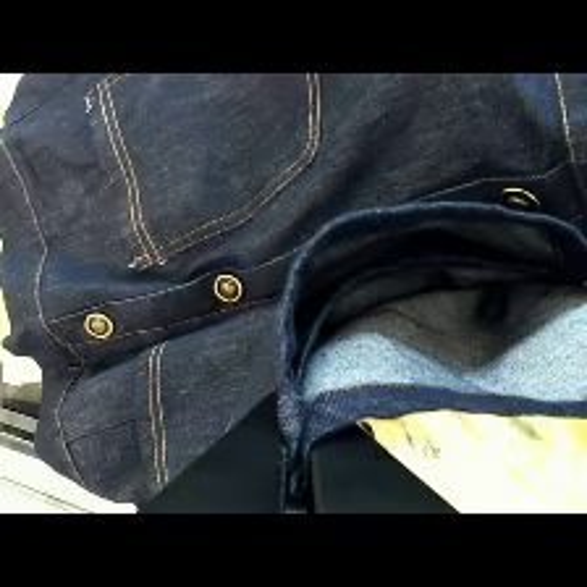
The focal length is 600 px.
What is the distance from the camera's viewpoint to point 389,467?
0.123 metres

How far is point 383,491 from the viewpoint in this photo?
112 mm

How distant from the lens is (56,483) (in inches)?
19.56
